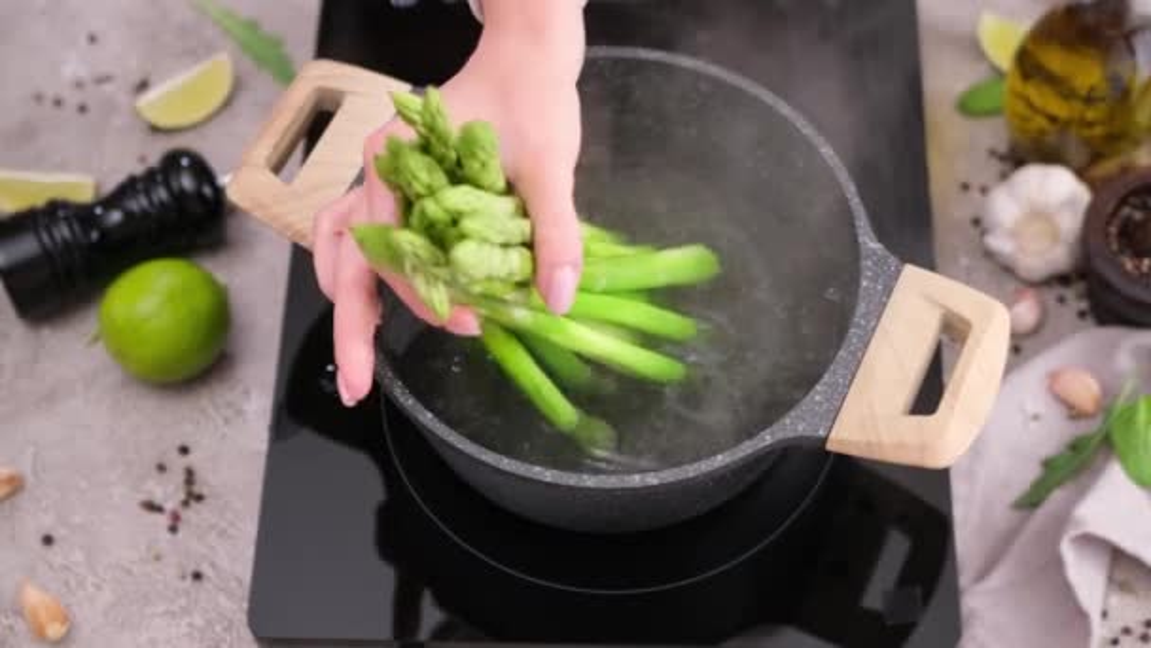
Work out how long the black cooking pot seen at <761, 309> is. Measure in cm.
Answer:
35.2 centimeters.
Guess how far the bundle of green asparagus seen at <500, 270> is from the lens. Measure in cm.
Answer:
86.1 centimeters.
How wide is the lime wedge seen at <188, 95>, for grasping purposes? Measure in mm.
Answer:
28 millimeters.
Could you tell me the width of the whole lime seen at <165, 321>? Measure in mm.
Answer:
59 millimeters.
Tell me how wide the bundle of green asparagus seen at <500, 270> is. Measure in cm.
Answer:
6.1 centimeters.
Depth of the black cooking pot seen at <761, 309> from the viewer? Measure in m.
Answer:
1.028 meters.
